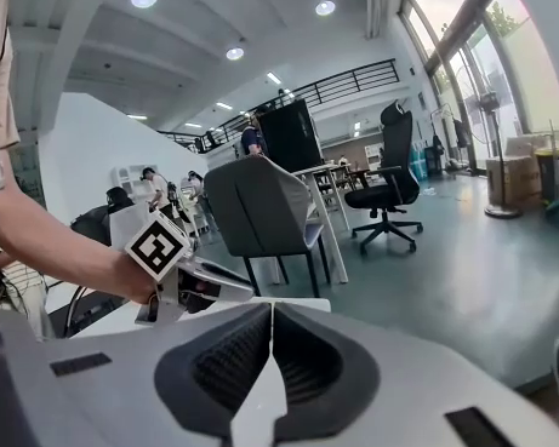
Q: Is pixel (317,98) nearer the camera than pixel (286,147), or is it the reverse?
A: pixel (286,147)
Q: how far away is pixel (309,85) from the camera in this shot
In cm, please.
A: 468 cm
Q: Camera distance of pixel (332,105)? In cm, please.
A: 450 cm
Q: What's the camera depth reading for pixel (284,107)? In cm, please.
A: 111 cm
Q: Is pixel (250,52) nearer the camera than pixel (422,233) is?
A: no
